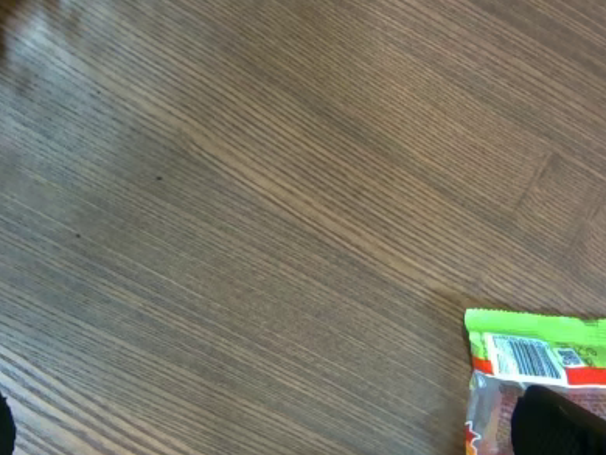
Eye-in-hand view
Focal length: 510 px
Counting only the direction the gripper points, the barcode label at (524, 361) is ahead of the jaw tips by 0.129 metres.
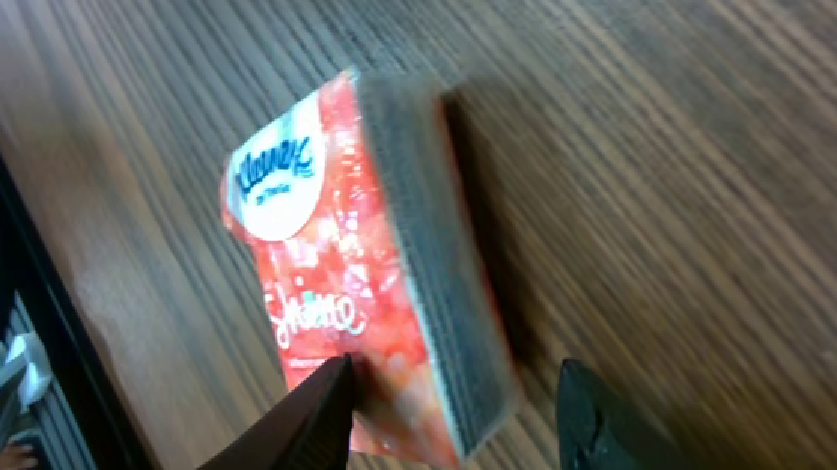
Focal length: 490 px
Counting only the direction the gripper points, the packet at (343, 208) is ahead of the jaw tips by 0.007 metres.
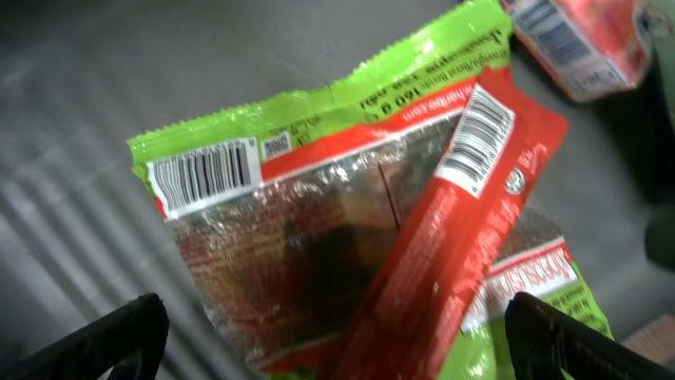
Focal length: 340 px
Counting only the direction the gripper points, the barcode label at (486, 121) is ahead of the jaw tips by 0.032 metres.
